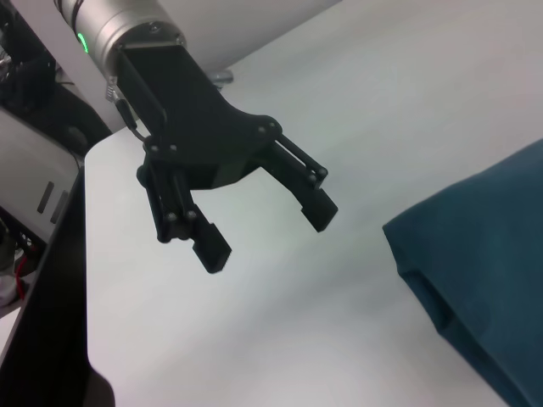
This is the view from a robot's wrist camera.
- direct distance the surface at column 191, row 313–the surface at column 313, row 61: 36.8 cm.
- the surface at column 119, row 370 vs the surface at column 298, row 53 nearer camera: The surface at column 119, row 370.
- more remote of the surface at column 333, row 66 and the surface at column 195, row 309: The surface at column 333, row 66.
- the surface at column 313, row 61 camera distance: 65.5 cm.
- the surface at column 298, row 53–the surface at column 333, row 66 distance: 8.0 cm.
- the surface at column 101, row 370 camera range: 43.8 cm.
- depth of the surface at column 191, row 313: 44.2 cm.
